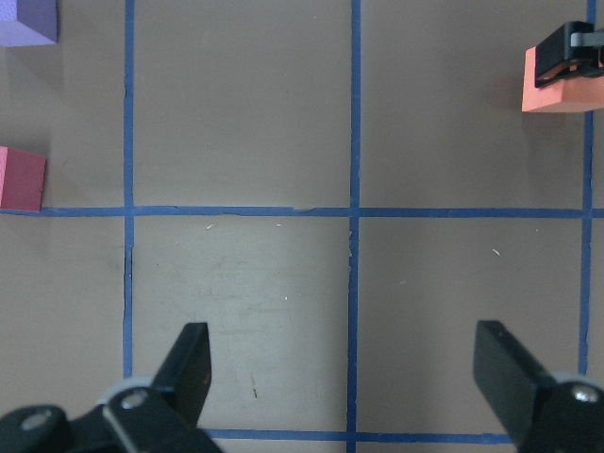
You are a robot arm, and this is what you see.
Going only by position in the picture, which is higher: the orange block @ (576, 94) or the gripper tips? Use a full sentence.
The orange block @ (576, 94) is higher in the picture.
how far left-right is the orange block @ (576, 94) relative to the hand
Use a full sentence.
Laterally, the orange block @ (576, 94) lies away from the gripper tips by 21.6 centimeters right.
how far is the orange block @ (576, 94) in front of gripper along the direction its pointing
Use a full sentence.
Moving straight along its axis, the tool tip reaches the level of the orange block @ (576, 94) after 25.7 centimeters.
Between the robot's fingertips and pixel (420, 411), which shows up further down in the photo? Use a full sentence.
Pixel (420, 411) is further down in the photo.
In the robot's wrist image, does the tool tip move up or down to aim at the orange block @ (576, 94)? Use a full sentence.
Judging by the wrist camera, the tool tip reaches alignment with the orange block @ (576, 94) by moving up.
